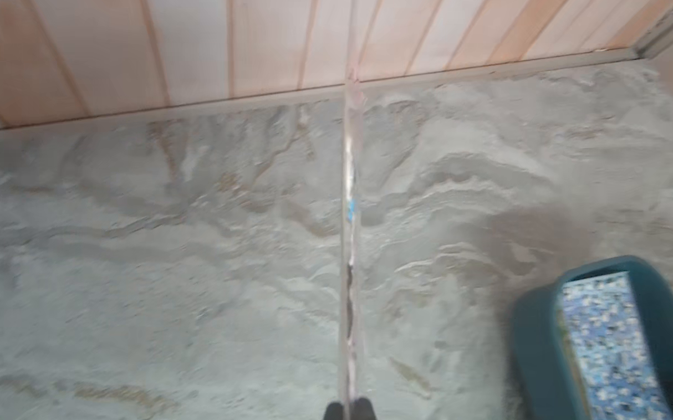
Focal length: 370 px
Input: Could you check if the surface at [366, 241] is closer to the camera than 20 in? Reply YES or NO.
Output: YES.
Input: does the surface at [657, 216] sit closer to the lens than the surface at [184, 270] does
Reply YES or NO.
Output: NO.
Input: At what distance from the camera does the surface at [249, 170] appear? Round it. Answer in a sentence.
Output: The camera sees the surface at [249, 170] at a depth of 14 in.
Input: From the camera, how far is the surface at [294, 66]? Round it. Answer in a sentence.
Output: The surface at [294, 66] has a depth from the camera of 16 in.
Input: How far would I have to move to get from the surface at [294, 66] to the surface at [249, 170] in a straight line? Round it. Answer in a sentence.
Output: The direct distance between the surface at [294, 66] and the surface at [249, 170] works out to 5 in.
